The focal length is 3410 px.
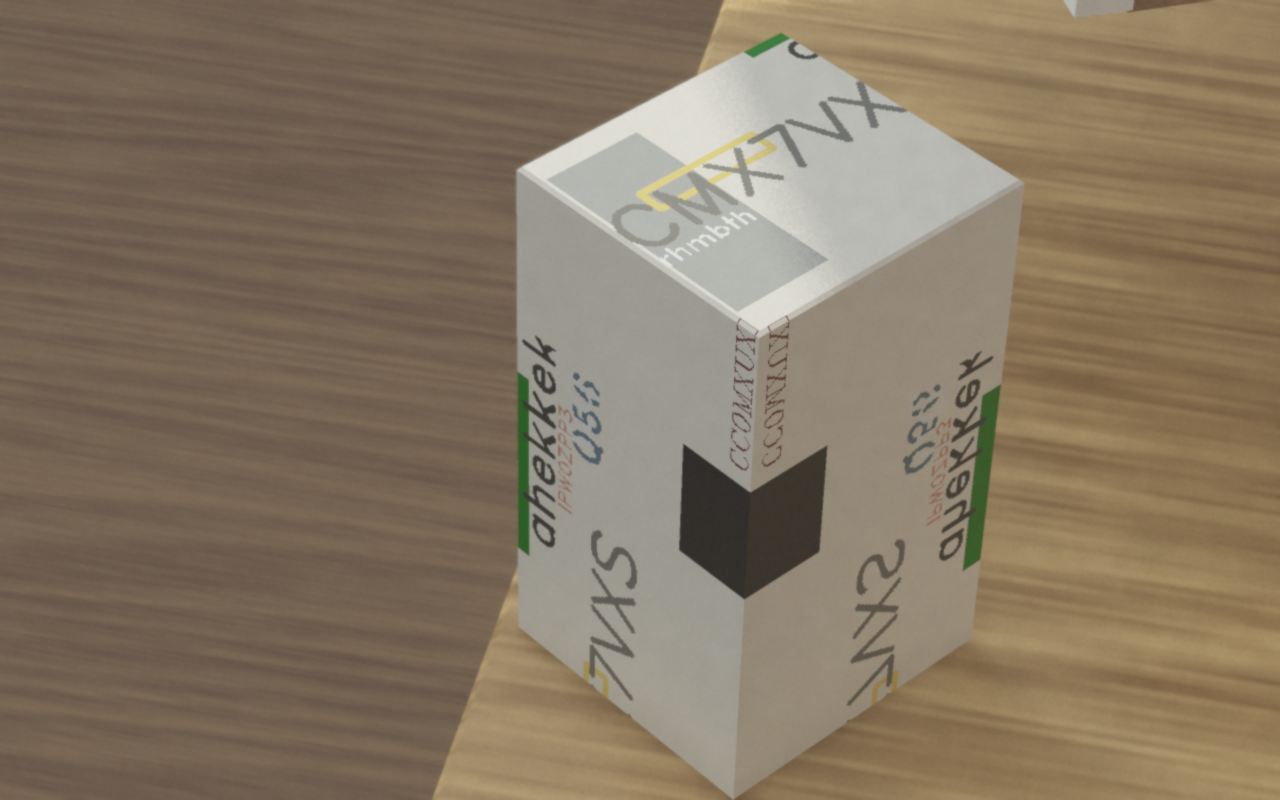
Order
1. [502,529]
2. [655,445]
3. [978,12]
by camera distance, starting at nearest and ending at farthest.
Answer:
[655,445]
[978,12]
[502,529]

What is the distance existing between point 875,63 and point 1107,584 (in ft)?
0.666

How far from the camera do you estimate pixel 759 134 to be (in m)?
0.668

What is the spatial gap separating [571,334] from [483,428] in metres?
1.257

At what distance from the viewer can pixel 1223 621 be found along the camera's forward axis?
74.6 centimetres

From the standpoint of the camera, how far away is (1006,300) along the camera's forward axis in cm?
67.6

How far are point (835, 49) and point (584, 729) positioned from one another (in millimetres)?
259

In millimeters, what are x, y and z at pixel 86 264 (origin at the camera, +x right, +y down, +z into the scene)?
(-330, -81, 2030)

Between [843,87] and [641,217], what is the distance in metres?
0.059

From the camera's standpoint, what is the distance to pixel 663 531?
67.6 centimetres

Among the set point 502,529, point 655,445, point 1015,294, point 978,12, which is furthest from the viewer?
point 502,529

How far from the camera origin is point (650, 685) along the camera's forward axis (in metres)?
0.707

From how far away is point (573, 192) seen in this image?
2.139 feet

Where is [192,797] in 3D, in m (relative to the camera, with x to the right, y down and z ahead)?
(-0.224, 0.199, 1.707)

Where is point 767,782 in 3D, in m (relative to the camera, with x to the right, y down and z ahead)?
(0.026, 0.079, 0.707)

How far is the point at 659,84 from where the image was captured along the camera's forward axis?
7.158ft

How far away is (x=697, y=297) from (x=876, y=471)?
66 mm

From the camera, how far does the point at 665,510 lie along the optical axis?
2.205 feet

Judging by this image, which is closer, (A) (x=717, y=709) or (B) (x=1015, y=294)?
(A) (x=717, y=709)

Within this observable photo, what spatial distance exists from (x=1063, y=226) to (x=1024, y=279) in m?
0.024

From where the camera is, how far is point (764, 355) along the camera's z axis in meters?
0.625

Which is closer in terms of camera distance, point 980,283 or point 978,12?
point 980,283

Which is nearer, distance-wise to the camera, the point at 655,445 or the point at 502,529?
the point at 655,445
